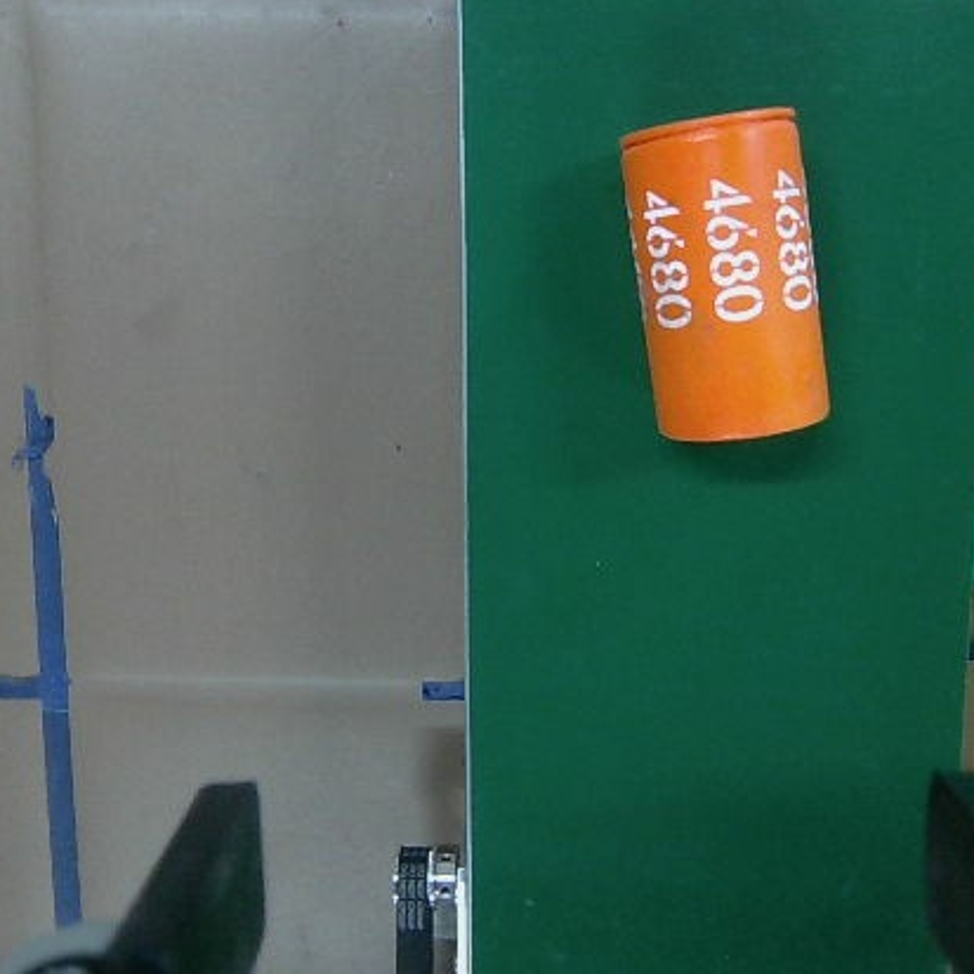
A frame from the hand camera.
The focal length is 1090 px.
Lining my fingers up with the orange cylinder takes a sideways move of 4.1 centimeters right.
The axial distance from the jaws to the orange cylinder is 12.3 centimeters.
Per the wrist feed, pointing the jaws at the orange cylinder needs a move up.
